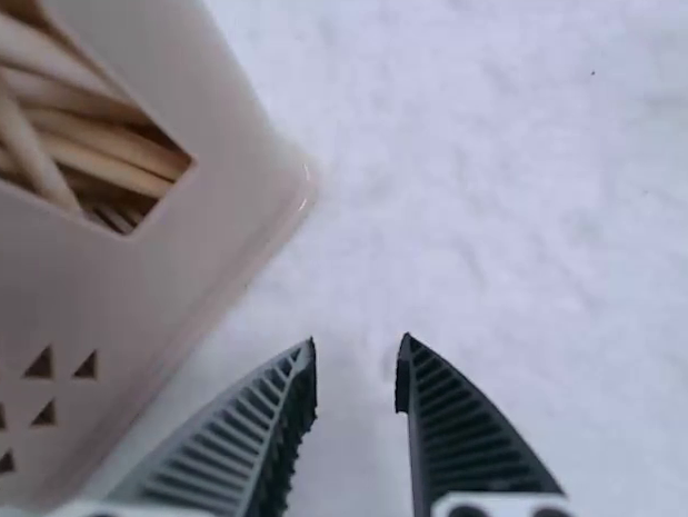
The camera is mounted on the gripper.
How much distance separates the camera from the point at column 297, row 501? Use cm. 15.2 cm.
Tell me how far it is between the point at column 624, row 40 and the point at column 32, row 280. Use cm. Approximately 17.3 cm.
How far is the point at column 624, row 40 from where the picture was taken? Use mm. Its depth is about 156 mm.
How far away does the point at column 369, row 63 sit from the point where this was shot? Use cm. 16.8 cm, roughly.
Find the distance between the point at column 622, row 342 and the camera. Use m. 0.146 m, roughly.
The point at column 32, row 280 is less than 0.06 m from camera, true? No.
